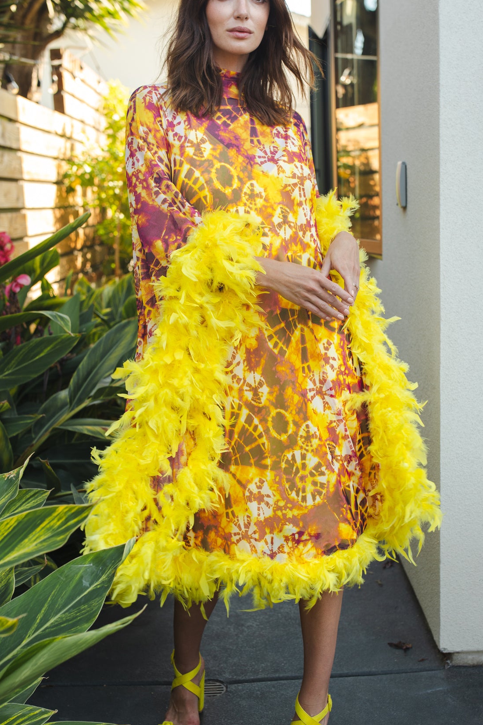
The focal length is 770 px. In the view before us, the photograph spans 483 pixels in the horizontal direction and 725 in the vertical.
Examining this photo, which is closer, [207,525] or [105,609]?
[207,525]

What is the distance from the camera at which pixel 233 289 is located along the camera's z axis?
1690mm

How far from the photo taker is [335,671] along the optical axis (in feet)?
7.56

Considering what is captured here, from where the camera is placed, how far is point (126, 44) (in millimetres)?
14370

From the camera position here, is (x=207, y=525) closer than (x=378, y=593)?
Yes

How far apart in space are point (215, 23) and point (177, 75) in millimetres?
149

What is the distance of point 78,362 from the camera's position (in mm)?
2908

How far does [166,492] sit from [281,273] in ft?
1.77

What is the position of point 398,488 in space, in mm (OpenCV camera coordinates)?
(371, 298, 1814)

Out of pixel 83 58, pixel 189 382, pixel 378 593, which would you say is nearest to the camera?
pixel 189 382

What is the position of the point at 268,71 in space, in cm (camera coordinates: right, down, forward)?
(7, -72, 193)

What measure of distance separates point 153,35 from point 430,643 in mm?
14209

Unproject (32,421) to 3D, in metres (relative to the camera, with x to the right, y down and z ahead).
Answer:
(-0.63, 0.18, 2.34)

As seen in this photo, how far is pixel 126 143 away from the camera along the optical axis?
1749 mm

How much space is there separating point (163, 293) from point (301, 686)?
3.75 feet

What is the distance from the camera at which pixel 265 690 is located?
2.22m

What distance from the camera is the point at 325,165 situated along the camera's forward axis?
588 centimetres

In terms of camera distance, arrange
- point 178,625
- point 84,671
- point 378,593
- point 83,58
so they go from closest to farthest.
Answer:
1. point 178,625
2. point 84,671
3. point 378,593
4. point 83,58

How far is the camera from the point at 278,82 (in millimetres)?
1944

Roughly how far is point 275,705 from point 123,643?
2.07 ft

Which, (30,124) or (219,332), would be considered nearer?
(219,332)

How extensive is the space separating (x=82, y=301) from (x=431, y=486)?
233 centimetres

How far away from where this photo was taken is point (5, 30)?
4.72 meters
